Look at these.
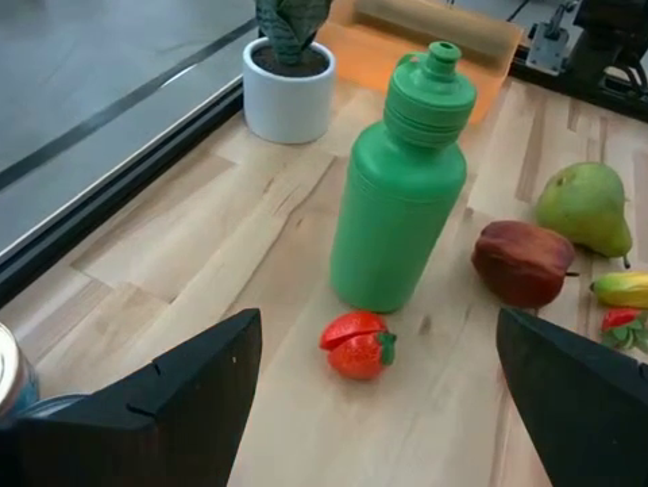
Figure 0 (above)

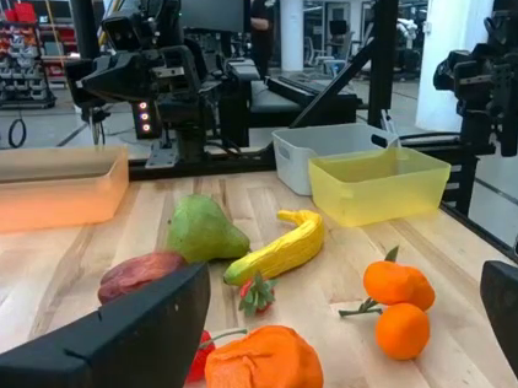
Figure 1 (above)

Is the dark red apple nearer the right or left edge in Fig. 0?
Right.
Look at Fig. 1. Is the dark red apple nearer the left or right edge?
Left.
